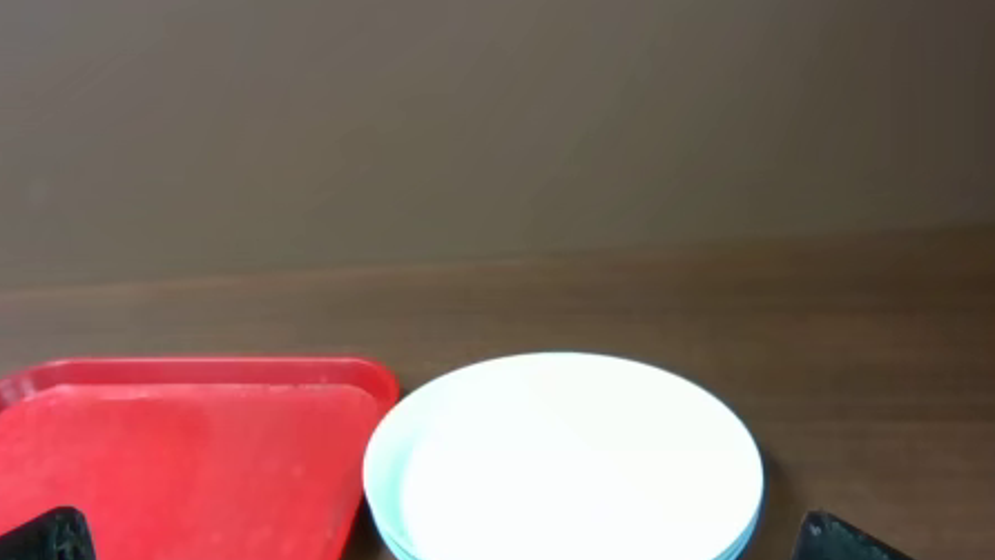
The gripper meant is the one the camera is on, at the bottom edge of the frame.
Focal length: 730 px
[request] Guess how far the tray at (117, 494) is from the lens.
[reply] I'd say 15 inches.
[request] What lateral offset separates the tray at (117, 494) from the gripper's fingertips?
[reply] Approximately 7 inches left.
